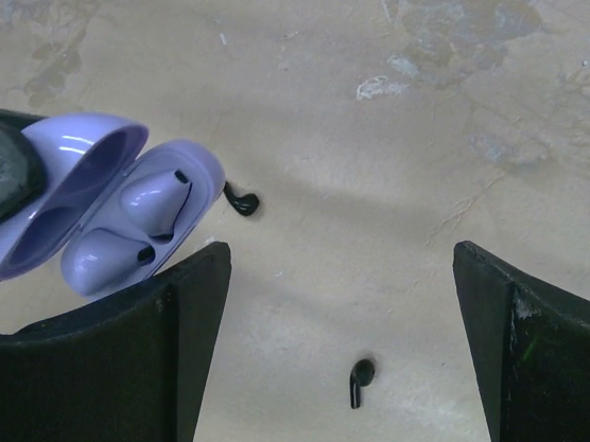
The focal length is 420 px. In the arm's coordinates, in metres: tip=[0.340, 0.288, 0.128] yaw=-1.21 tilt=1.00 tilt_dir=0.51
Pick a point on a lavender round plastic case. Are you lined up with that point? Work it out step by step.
Lavender round plastic case: pixel (123, 209)
Spot straight below the gripper: (386, 248)
Error right in the picture ≈ -0.036 m
Error up in the picture ≈ 0.010 m
Picture right, in the arm's axes = (cos(yaw), sin(yaw)) = (cos(-1.21), sin(-1.21)) = (0.353, -0.936)
Picture up, in the arm's axes = (-sin(yaw), cos(yaw)) = (0.936, 0.353)
Move = error right × picture right + error up × picture up = -0.036 × (0.353, -0.936) + 0.010 × (0.936, 0.353) = (-0.003, 0.037) m
New position = tip + move = (0.340, 0.288) + (-0.003, 0.037) = (0.337, 0.325) m
Distance to move = √((-0.003)² + 0.037²) = 0.037 m
Lined up (within 0.02 m)? 0.037 ≥ 0.02, so no
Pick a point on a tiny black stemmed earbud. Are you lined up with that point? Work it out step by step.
Tiny black stemmed earbud: pixel (362, 375)
Spot straight below the gripper: (386, 248)
Error right in the picture ≈ -0.015 m
Error up in the picture ≈ -0.076 m
Picture right, in the arm's axes = (cos(yaw), sin(yaw)) = (cos(-1.21), sin(-1.21)) = (0.353, -0.936)
Picture up, in the arm's axes = (-sin(yaw), cos(yaw)) = (0.936, 0.353)
Move = error right × picture right + error up × picture up = -0.015 × (0.353, -0.936) + (-0.076) × (0.936, 0.353) = (-0.076, -0.013) m
New position = tip + move = (0.340, 0.288) + (-0.076, -0.013) = (0.264, 0.275) m
Distance to move = √((-0.076)² + (-0.013)²) = 0.077 m
Lined up (within 0.02 m)? 0.077 ≥ 0.02, so no
